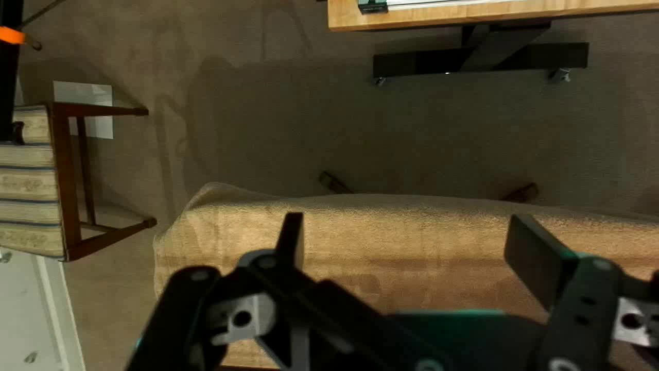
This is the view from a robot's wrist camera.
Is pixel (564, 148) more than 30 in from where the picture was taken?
Yes
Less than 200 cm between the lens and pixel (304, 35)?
Yes
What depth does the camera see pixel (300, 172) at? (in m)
1.435 m or so.
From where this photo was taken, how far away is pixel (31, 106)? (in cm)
Roughly 112.1 cm.
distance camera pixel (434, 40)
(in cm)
Maybe 124.6 cm.
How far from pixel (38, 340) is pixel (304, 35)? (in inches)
Close to 67.4 in.
